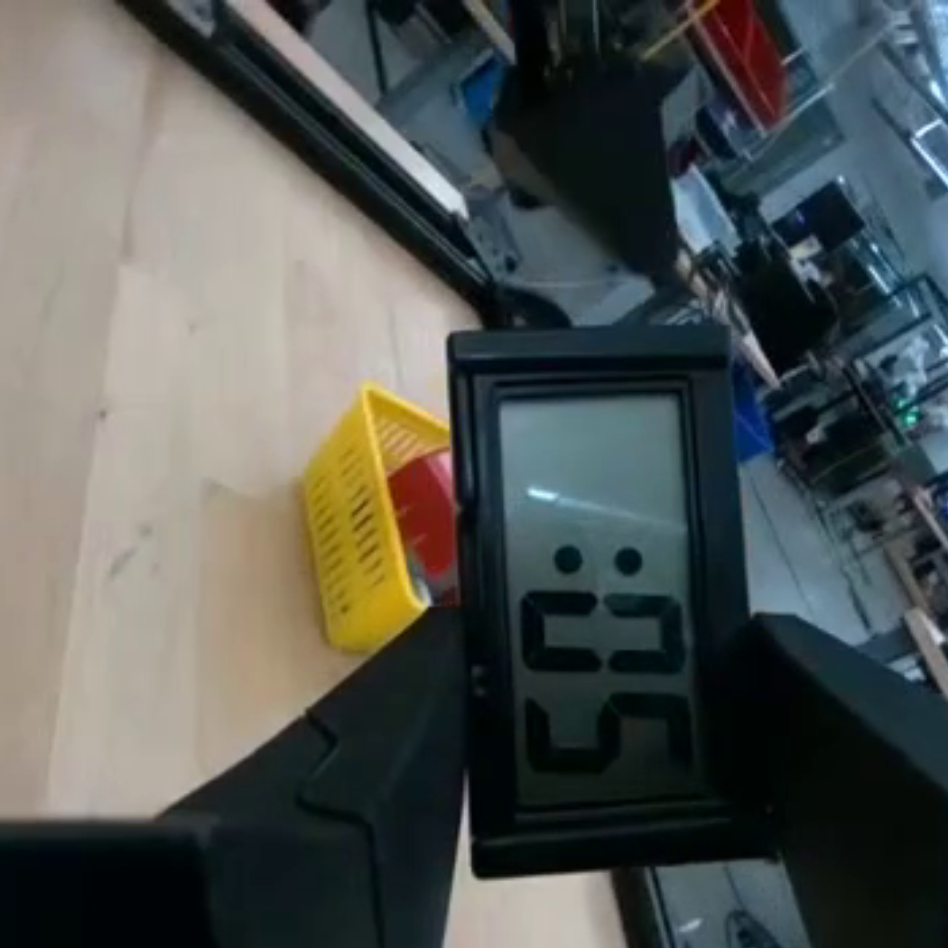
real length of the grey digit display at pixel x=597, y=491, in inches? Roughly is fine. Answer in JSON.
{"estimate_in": 2}

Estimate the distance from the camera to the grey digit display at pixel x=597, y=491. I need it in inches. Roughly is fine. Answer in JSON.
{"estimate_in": 4}

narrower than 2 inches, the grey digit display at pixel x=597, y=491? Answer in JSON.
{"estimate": true}

